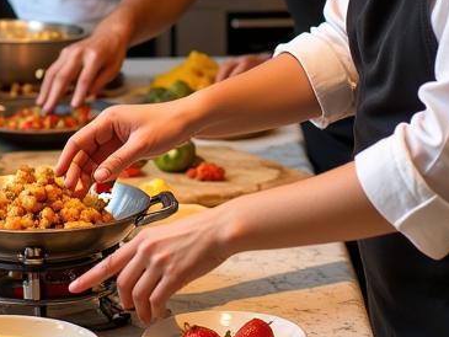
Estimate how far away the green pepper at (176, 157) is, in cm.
264.1
